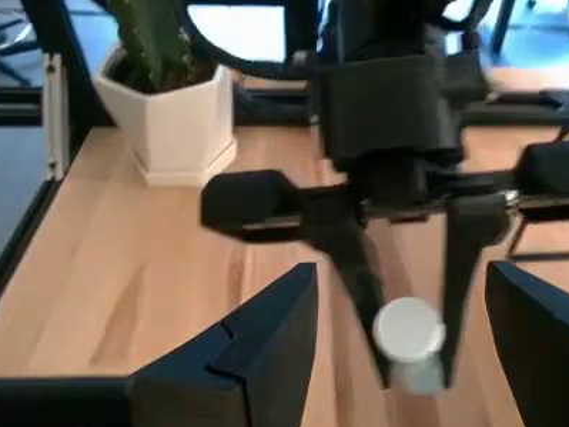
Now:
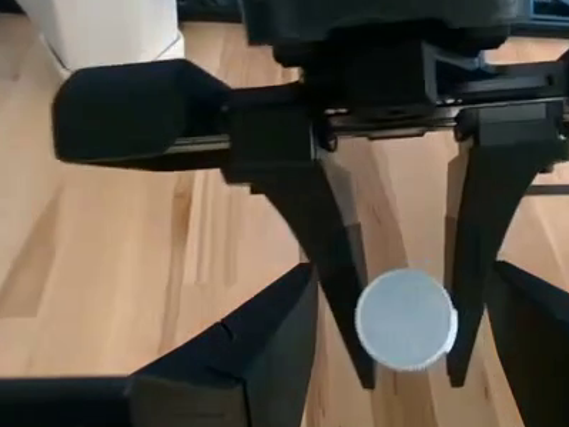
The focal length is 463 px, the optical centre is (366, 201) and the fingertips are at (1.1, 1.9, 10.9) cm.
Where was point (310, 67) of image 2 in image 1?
[352, 172]
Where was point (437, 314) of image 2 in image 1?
[431, 324]
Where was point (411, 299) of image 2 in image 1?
[414, 314]
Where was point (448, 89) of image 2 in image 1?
[434, 185]
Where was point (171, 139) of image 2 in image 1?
[266, 217]
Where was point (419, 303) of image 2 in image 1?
[419, 317]
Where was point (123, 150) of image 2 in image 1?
[238, 224]
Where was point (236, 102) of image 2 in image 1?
[305, 194]
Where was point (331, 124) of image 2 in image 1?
[363, 209]
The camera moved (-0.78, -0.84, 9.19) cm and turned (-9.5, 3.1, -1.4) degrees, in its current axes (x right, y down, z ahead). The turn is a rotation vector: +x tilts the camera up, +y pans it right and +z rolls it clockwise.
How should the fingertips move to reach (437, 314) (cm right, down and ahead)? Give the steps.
Same point in image 1: (431, 324)
Lens distortion: small
Corrected for the turn = (431, 324) rotated by (9.5, -3.1, 1.4) degrees = (402, 245)
Shift in y = 245 - 314 = -69 px
Pixels from centre = 245 - 201 = 44 px
Depth = (focal length × move down - pixels from centre × move ahead) / shift = (463 × (-0.84) - 44 × 9.19) / (-69) = (-388.92 - 404.36) / (-69) = -793.28 / (-69) = 11.5 cm
Right of the camera = (x - centre x) × depth / focal length = (437 - 366) × 11.5 / 463 = 1.8 cm
Down from the camera = (y - centre y) × depth / focal length = (314 - 201) × 11.5 / 463 = 2.8 cm
Offset = (right, down, depth) - fingertips = (1.8, 2.8, 11.5) - (1.1, 1.9, 10.9) = (0.7, 0.9, 0.6) cm
If I closed now, would that point be between the fingertips? maybe
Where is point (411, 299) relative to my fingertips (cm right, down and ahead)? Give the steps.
Same point in image 1: (414, 314)
Lens distortion: small
Corrected for the turn = (414, 314) rotated by (9.5, -3.1, 1.4) degrees = (386, 236)
Shift in y = 236 - 299 = -63 px
Pixels from centre = 236 - 201 = 35 px
Depth = (focal length × move down - pixels from centre × move ahead) / shift = (463 × (-0.84) - 35 × 9.19) / (-63) = (-388.92 - 321.65) / (-63) = -710.57 / (-63) = 11.3 cm
Right of the camera = (x - centre x) × depth / focal length = (411 - 366) × 11.3 / 463 = 1.1 cm
Down from the camera = (y - centre y) × depth / focal length = (299 - 201) × 11.3 / 463 = 2.4 cm
Offset = (right, down, depth) - fingertips = (1.1, 2.4, 11.3) - (1.1, 1.9, 10.9) = (0.0, 0.5, 0.4) cm
If I closed now, would that point be between the fingertips? yes
